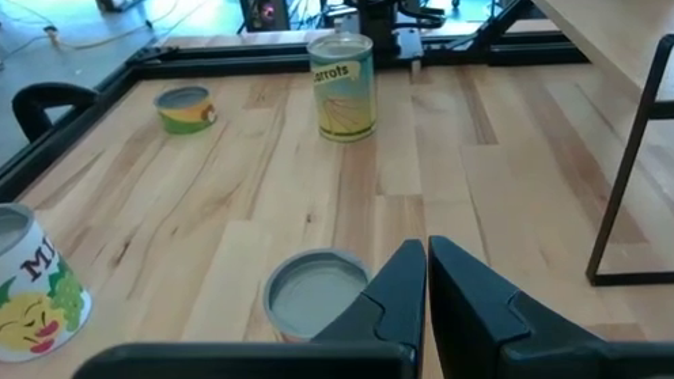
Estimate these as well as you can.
Does nudging the yellow-green can at x=340, y=52 toward the left edge of the picture mean closing in on the pineapple can at x=16, y=296 sideways?
yes
For someone behind the camera facing the same way, is the pineapple can at x=16, y=296 on their left-hand side?
yes
